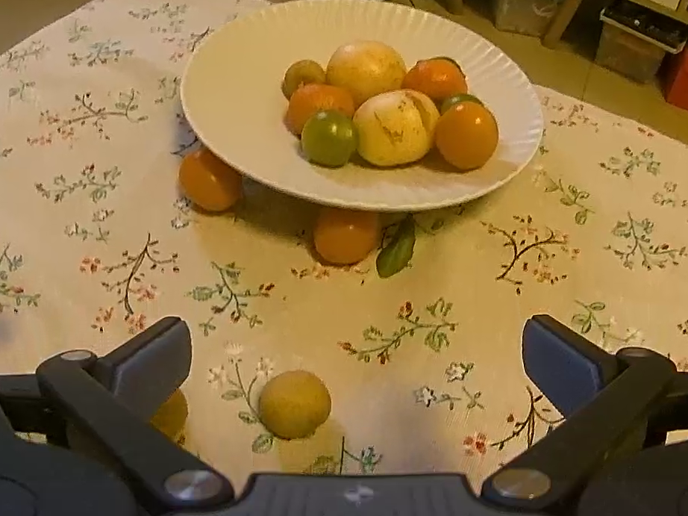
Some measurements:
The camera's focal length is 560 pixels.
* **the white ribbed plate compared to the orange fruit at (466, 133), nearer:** the orange fruit
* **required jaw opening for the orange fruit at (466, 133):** 1.3 inches
